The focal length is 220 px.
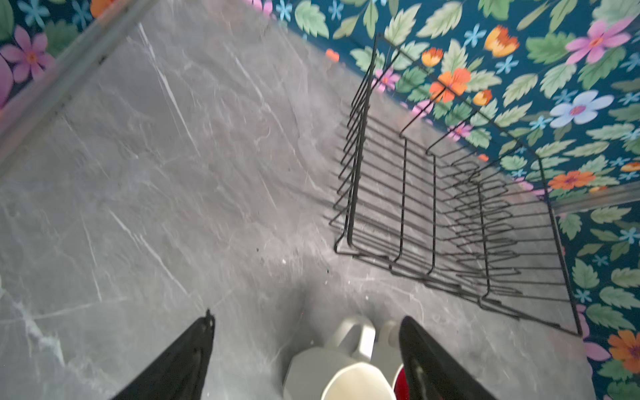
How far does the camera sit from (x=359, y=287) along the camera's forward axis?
345 mm

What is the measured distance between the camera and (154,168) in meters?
0.278

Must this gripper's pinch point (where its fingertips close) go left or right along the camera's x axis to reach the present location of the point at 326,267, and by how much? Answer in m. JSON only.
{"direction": "right", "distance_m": 0.030}

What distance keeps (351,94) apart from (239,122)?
0.250 m

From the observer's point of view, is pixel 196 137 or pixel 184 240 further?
pixel 196 137

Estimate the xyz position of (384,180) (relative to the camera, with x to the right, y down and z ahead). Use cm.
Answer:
(15.0, -4.0, 43.1)

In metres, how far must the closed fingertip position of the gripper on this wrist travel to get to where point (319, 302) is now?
0.235

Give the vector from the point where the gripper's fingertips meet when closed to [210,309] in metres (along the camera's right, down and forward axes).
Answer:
(-0.111, 0.065, 0.166)

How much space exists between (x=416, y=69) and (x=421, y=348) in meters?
0.557

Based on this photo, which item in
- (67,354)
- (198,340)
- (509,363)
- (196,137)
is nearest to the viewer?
(198,340)

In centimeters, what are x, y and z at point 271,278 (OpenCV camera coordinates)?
(-4.7, 9.4, 29.7)

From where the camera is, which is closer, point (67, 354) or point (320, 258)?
point (67, 354)

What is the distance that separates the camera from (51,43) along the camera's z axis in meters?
0.298

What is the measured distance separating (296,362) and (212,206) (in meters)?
0.204

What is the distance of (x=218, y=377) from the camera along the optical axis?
0.245 meters

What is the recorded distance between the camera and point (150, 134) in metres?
0.286

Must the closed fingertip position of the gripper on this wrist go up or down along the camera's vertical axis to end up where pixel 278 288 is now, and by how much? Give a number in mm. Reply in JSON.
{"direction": "down", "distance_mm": 56}

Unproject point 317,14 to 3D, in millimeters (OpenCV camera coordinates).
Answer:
(20, -347, 440)

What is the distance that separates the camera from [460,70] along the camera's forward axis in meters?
0.466

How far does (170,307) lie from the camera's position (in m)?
0.245

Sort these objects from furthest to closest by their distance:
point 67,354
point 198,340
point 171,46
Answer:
point 171,46
point 67,354
point 198,340

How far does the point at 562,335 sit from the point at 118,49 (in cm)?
101.5

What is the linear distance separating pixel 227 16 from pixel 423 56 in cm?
38.8

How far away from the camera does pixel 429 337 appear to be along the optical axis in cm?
7.1

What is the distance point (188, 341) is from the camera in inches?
3.25

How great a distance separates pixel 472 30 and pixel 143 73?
1.808 feet
